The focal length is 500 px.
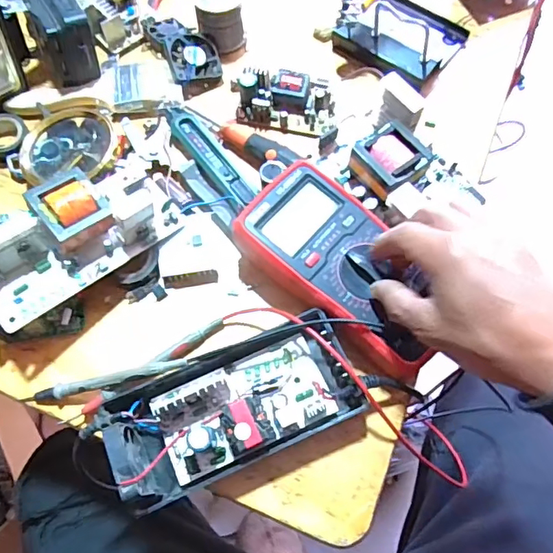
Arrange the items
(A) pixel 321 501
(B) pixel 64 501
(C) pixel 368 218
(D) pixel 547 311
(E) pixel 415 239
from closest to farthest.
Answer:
(D) pixel 547 311 < (E) pixel 415 239 < (A) pixel 321 501 < (C) pixel 368 218 < (B) pixel 64 501

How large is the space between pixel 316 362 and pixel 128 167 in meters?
0.243

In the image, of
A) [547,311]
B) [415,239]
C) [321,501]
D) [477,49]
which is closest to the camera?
[547,311]

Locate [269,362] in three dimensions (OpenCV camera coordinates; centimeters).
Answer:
(-0.5, 6.7, 39.2)

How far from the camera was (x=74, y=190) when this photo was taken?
0.395 m

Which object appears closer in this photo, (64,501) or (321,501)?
(321,501)

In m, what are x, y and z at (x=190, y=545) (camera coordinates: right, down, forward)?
(-0.078, 0.243, 0.455)

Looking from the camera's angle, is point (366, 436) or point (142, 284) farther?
point (142, 284)

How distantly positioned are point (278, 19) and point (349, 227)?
292 mm

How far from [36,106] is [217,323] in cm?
28.9

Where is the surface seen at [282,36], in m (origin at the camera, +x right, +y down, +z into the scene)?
(0.006, -0.258, 0.543)

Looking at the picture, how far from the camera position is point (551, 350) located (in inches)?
10.74

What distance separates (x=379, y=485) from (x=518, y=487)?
0.745ft

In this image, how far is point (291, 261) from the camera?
387 mm

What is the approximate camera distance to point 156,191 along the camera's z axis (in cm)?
44.7

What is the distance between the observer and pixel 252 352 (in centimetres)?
38.7

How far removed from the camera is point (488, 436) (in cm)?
57.0

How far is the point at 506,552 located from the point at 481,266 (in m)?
0.335

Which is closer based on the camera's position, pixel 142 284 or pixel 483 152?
pixel 142 284

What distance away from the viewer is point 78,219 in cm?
38.5

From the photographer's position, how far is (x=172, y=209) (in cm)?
43.4

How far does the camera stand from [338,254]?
1.285 feet

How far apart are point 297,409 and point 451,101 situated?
0.344 meters
